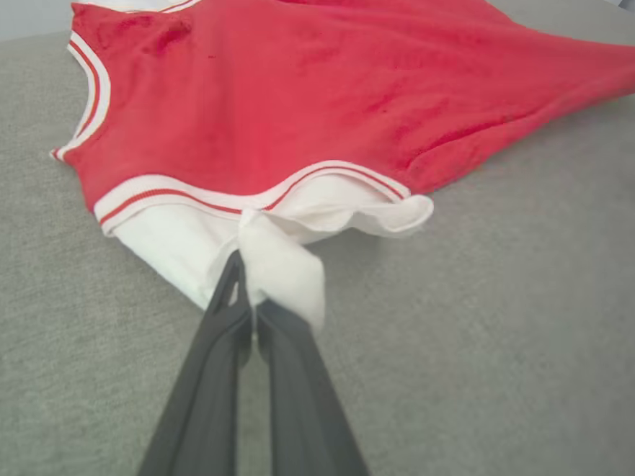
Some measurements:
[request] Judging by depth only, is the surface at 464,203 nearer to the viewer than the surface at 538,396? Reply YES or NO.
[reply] NO.
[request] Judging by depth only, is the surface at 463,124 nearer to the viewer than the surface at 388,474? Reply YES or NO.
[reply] NO.
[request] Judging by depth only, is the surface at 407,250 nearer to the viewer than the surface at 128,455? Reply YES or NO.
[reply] NO.
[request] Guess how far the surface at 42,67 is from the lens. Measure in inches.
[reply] 9.5
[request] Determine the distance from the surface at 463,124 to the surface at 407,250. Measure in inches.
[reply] 4.5
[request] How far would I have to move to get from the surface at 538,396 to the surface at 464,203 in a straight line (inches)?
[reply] 4.1
